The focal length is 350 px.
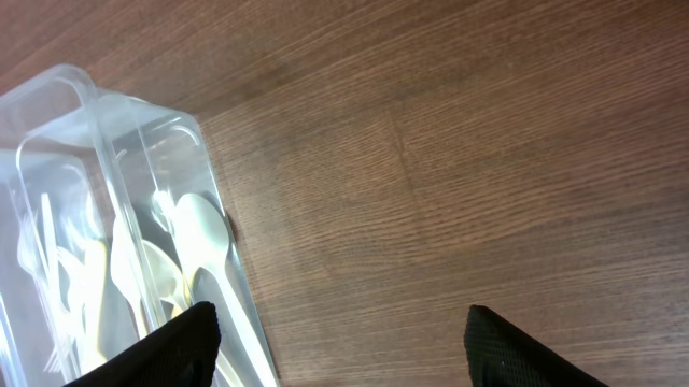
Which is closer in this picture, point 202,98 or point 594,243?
point 594,243

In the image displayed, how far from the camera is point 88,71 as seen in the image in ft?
1.028

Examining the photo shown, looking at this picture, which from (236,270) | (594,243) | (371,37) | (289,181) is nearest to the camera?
(594,243)

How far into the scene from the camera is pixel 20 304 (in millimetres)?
367

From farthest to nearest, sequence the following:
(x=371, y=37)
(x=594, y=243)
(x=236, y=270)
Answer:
(x=236, y=270) → (x=371, y=37) → (x=594, y=243)

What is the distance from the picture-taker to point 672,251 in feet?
0.627

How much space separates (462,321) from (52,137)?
1.045 ft

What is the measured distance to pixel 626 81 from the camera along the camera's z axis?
0.192 meters

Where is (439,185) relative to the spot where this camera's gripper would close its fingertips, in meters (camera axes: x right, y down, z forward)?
(0.064, -0.039, 0.132)

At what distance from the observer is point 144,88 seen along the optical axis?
11.63 inches

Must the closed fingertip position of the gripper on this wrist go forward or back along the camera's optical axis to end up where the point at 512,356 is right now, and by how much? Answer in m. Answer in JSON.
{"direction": "back", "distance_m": 0.025}

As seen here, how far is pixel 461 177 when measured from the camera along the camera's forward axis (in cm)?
22.2

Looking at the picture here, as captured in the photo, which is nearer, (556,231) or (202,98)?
(556,231)

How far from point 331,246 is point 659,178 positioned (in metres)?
0.199

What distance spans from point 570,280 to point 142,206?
12.82 inches

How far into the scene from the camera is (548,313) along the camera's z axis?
0.213 m

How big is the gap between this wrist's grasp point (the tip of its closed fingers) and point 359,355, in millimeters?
180

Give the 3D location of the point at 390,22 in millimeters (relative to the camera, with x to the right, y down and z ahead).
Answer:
(32, -112, 229)

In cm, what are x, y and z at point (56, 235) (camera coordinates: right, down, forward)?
(-28.1, 4.3, 34.2)

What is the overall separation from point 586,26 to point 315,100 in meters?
0.168

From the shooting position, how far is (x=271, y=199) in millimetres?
266

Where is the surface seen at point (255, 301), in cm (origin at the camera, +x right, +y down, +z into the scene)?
(-6.8, 8.7, 27.7)

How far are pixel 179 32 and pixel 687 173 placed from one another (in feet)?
1.153

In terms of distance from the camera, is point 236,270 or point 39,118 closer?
point 39,118

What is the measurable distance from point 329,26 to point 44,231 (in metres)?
0.344

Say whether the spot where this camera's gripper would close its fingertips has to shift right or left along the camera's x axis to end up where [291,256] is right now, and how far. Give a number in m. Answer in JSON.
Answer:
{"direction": "left", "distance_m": 0.038}

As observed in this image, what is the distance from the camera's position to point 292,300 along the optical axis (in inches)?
10.51
